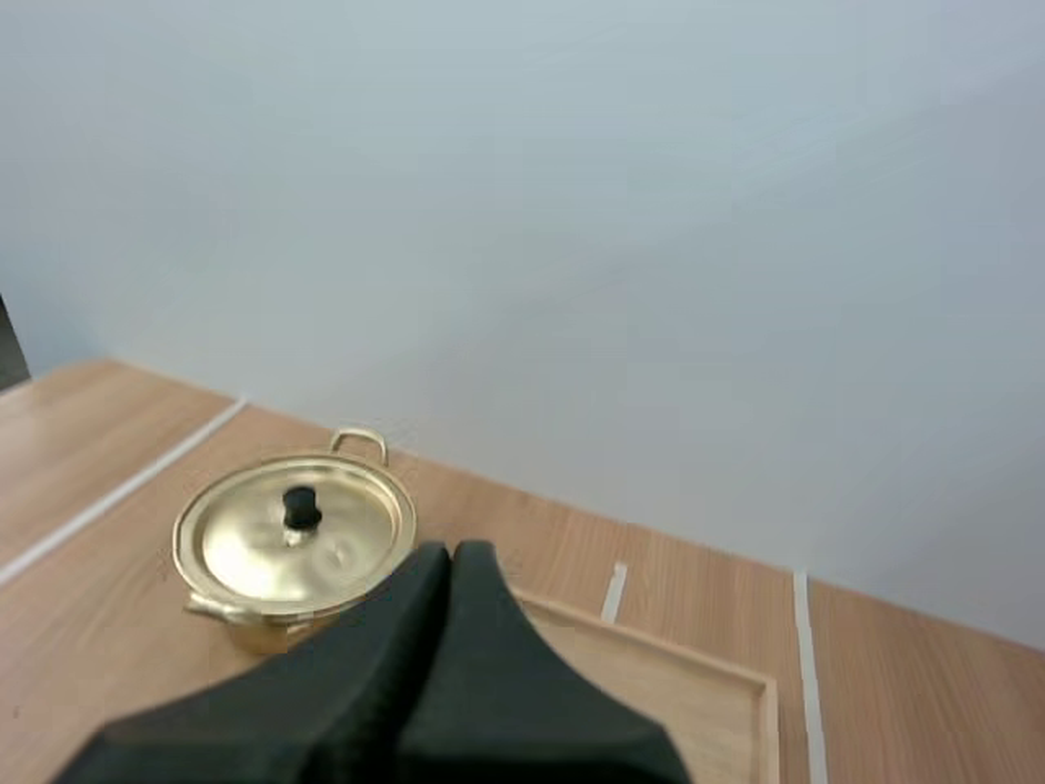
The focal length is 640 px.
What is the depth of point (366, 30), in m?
0.475
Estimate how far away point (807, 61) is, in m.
0.403
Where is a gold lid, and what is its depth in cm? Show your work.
Location: (291, 538)
Edge pixels: (186, 580), (407, 494)
Span in the image = √((407 − 186)² + (580 − 494)²) = 237 px
Real span ≈ 16.5 cm
Distance = focal length × real span / span in the image = 640 × 16.5 / 237 = 44.6 cm
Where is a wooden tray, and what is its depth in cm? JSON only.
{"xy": [715, 706], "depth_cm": 45.7}
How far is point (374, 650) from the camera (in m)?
0.072
